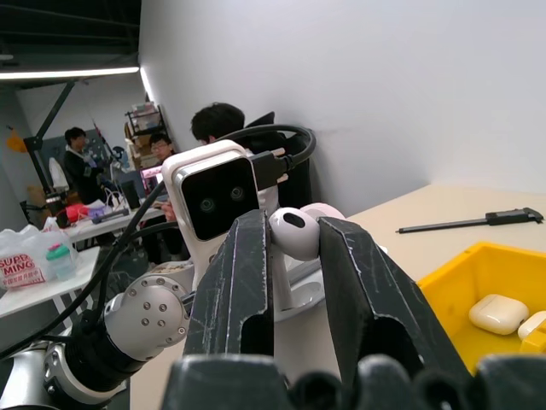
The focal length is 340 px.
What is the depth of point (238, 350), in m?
0.055
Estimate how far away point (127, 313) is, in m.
0.244
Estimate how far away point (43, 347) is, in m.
0.267
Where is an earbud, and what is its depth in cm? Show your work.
Position in the image: (294, 230)
Edges: (294, 208), (294, 258)
Span in the image = 258 − 208 = 50 px
Actual span ≈ 1.4 cm
Distance from the camera = focal length × actual span ÷ span in the image = 340 × 1.4 ÷ 50 = 9.5 cm
